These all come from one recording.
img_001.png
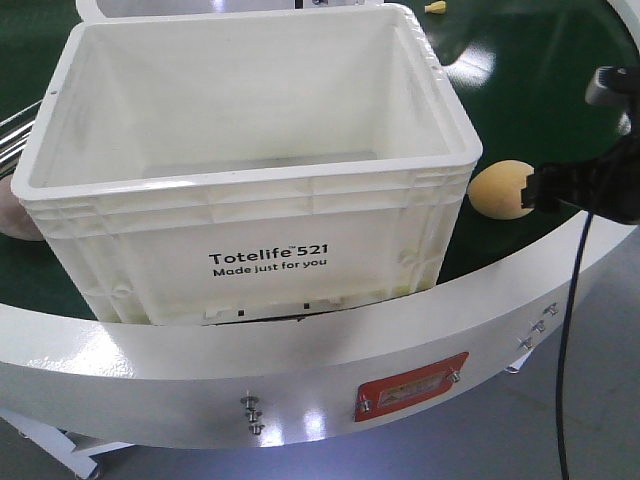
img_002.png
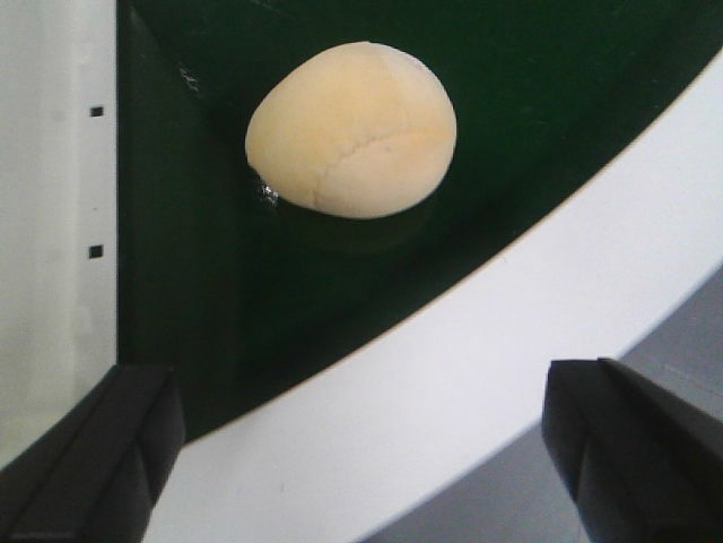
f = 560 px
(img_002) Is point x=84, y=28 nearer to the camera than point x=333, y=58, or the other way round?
point x=333, y=58
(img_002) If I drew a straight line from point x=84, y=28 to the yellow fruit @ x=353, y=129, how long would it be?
18.3 centimetres
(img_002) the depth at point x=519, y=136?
29.3 centimetres
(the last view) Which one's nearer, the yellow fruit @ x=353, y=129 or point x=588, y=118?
the yellow fruit @ x=353, y=129
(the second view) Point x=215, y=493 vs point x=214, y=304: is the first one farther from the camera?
no
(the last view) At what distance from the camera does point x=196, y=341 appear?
25.6 centimetres
